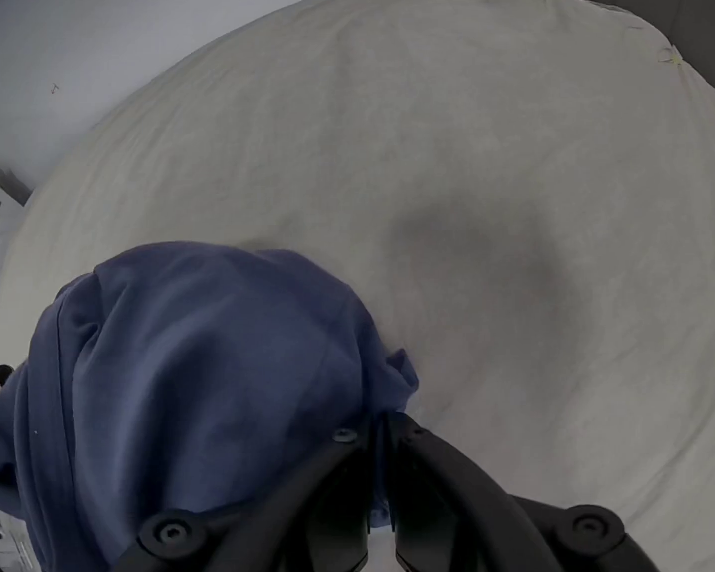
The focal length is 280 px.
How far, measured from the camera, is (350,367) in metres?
0.105

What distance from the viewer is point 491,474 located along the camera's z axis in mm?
86

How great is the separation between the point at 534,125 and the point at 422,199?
97 mm

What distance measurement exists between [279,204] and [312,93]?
0.119m

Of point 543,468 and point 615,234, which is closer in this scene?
point 543,468

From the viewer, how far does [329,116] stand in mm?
177

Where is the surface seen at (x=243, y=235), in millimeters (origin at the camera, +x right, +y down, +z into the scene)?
(-65, -29, 153)

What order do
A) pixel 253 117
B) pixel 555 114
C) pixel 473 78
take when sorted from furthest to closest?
pixel 253 117
pixel 473 78
pixel 555 114

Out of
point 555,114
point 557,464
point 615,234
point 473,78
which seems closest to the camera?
point 557,464

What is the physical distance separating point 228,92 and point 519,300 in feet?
1.105

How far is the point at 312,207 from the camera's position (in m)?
0.148

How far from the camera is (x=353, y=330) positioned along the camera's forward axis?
0.113 meters

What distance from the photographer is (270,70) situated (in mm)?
244

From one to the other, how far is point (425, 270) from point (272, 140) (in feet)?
0.483

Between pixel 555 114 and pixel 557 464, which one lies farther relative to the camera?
pixel 555 114

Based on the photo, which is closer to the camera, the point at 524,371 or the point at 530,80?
the point at 524,371

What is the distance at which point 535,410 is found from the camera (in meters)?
0.091

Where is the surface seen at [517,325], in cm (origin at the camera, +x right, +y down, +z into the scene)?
(6.6, 1.6, 10.4)

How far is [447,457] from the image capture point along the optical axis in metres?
0.067

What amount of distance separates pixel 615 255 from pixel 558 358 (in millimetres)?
64

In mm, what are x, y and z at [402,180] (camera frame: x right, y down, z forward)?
(23, -56, 141)

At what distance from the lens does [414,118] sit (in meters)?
0.158

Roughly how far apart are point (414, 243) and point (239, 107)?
22.3 centimetres
